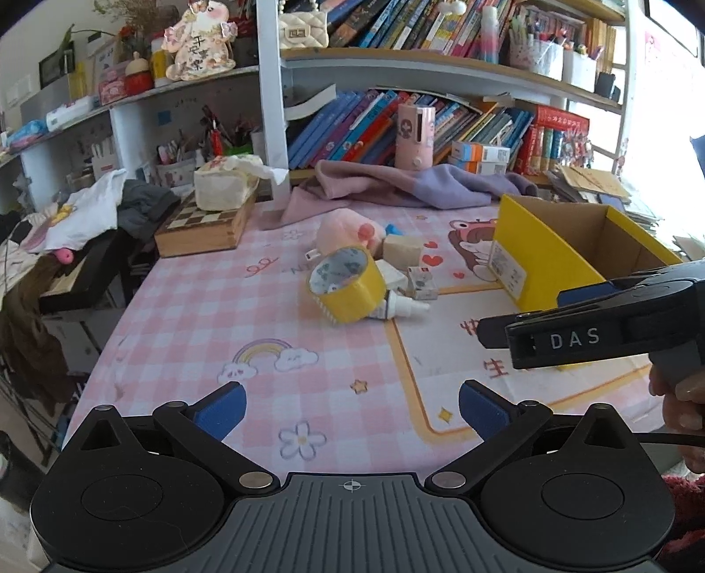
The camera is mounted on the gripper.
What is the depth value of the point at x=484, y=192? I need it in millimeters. 662
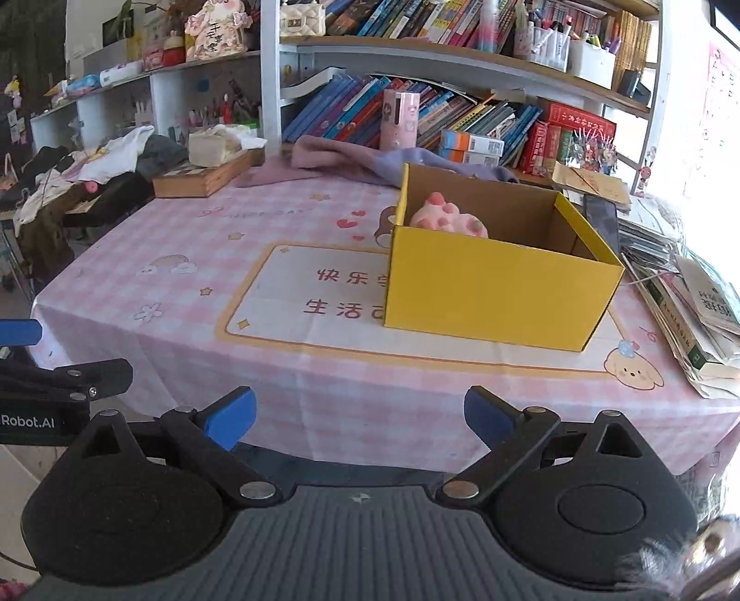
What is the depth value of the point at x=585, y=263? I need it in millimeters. 275
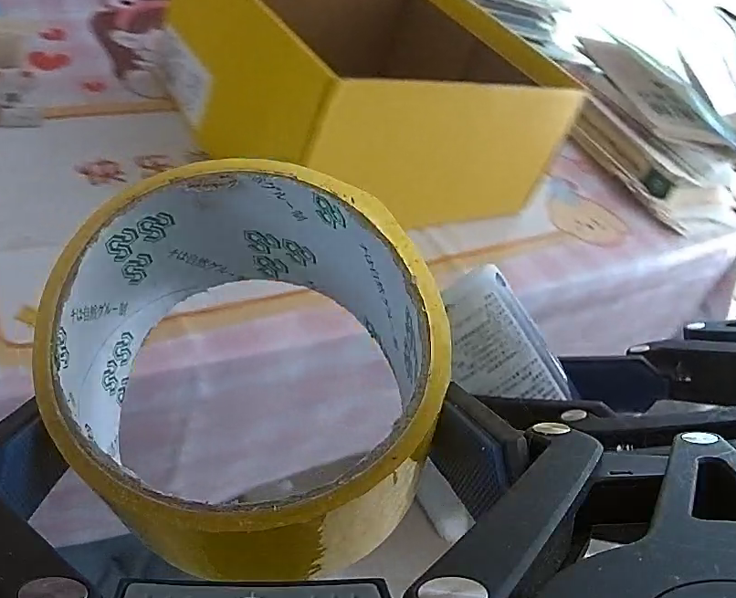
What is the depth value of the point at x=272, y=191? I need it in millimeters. 140
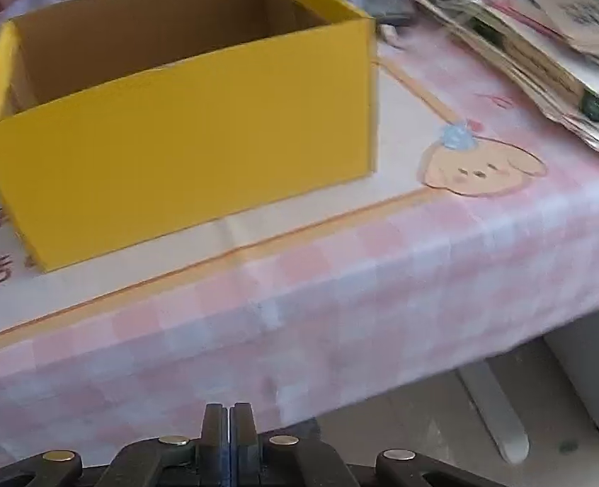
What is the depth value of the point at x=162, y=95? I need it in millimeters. 276
